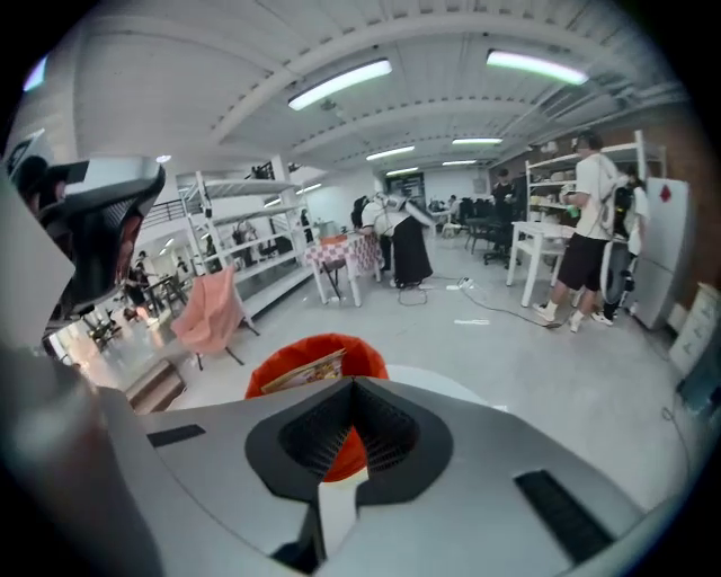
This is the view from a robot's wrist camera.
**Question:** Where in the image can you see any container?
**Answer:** (296, 358)

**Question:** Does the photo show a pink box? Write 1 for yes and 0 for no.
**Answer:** 0

